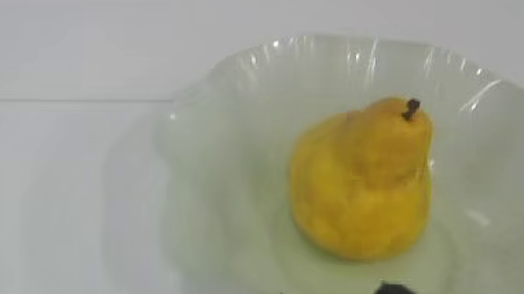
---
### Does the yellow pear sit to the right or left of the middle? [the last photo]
right

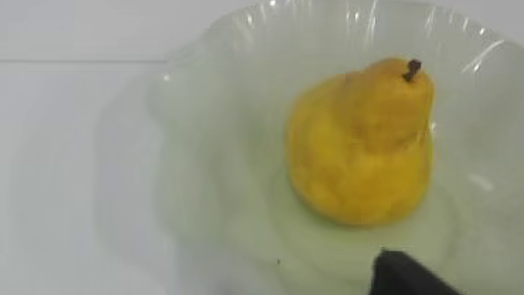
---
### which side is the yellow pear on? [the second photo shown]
right

